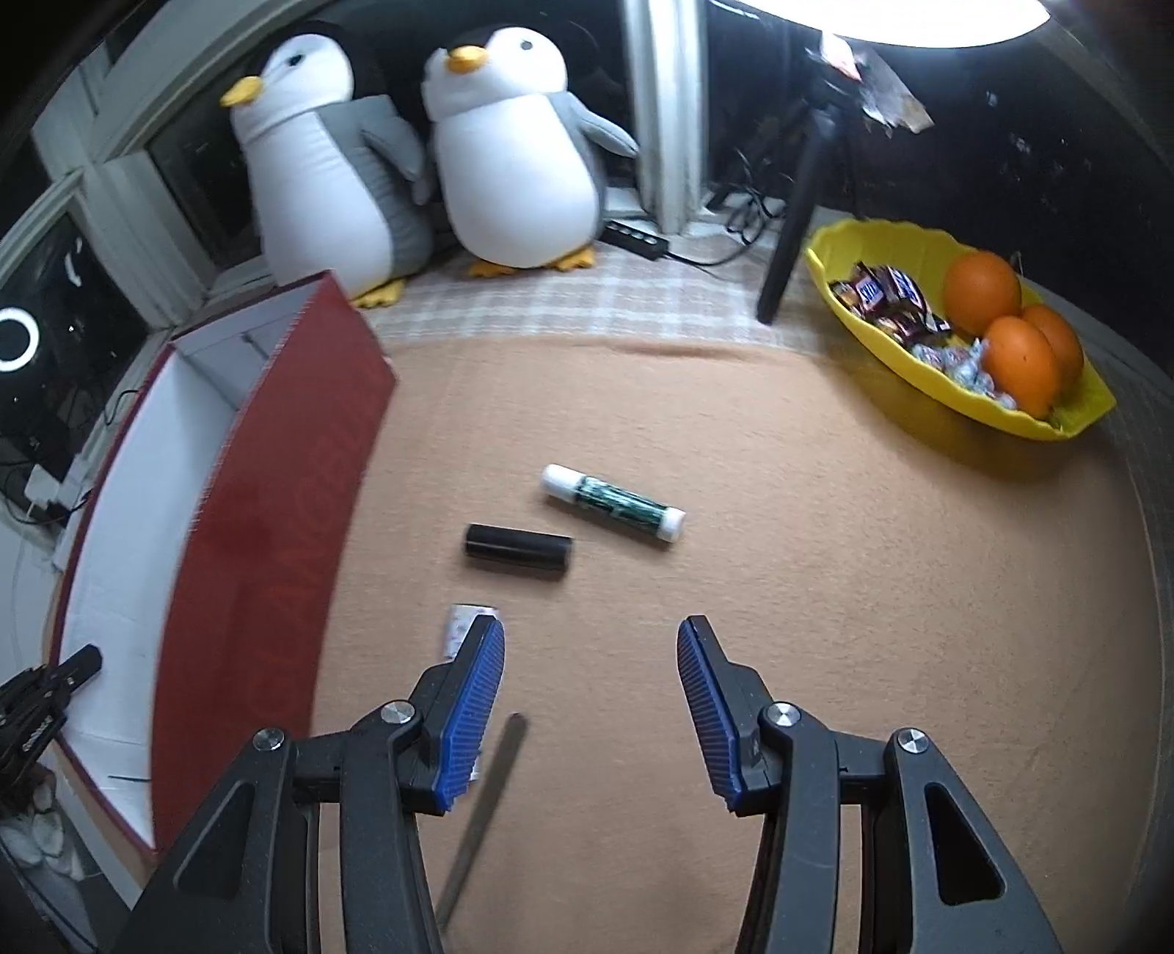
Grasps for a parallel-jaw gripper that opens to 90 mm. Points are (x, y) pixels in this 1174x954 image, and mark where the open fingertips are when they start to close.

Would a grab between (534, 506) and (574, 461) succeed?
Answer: Yes

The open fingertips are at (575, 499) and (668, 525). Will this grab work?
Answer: No

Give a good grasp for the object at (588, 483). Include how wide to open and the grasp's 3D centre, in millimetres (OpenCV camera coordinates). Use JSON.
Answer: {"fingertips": [[594, 539], [624, 479]], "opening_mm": 35, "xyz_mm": [11, -1, 223]}

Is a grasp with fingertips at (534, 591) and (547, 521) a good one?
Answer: Yes

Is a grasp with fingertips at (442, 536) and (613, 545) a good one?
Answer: Yes

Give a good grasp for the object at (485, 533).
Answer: [[512, 588], [530, 517]]

